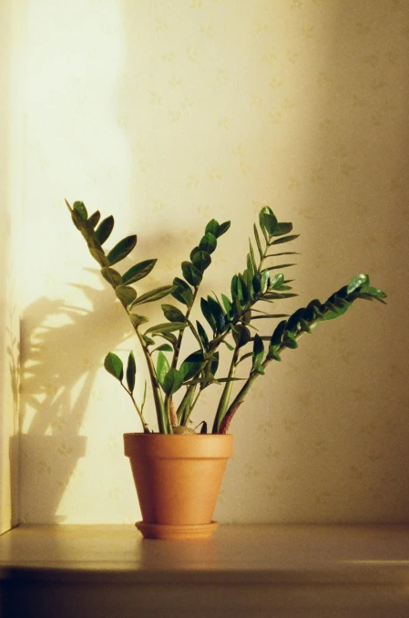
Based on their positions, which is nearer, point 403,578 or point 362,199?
point 403,578

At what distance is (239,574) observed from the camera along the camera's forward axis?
94 cm

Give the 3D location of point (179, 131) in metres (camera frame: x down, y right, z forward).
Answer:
(-0.36, -0.05, 1.46)

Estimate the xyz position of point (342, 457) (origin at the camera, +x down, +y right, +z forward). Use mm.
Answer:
(288, 268, 1413)

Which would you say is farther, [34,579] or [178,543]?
[178,543]

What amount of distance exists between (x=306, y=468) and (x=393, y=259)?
448mm

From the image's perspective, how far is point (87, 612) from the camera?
964 mm

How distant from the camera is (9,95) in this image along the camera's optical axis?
4.35 ft

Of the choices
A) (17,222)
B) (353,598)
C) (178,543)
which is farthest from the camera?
(17,222)

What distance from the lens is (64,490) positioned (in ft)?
4.58

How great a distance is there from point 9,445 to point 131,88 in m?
0.74

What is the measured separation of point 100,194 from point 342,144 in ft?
1.64

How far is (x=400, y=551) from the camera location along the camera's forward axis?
1.06 m

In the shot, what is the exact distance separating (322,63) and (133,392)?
0.77m

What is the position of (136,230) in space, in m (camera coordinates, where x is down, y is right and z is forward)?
(-0.16, -0.14, 1.44)

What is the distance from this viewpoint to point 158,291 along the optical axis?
1.26 metres

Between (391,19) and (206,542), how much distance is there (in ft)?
3.57

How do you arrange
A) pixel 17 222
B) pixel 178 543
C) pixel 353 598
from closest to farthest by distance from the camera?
pixel 353 598 < pixel 178 543 < pixel 17 222

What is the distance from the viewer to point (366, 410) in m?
1.42

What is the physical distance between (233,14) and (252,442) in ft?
2.84

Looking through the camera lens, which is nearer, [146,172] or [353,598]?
[353,598]

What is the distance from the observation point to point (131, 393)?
4.10ft

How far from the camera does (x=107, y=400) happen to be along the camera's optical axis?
141 cm
